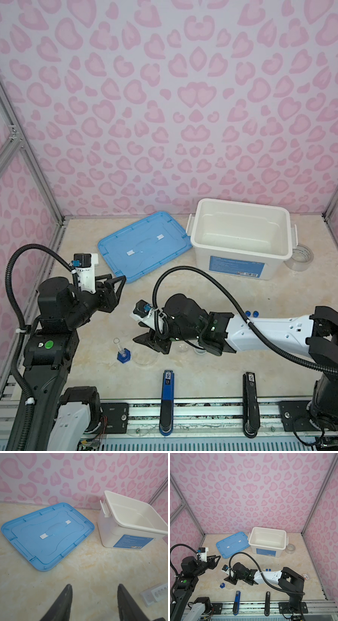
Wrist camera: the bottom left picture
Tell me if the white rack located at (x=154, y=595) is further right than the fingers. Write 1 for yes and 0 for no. 1
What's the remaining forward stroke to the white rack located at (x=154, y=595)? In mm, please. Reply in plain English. 159 mm more.
